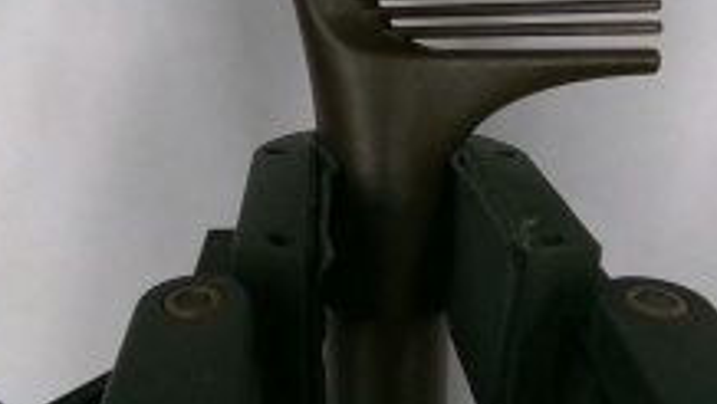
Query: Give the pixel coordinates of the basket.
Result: Not in frame.
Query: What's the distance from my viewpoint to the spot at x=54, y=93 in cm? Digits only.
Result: 15
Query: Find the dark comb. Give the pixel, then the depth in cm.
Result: x=412, y=47, 10 centimeters
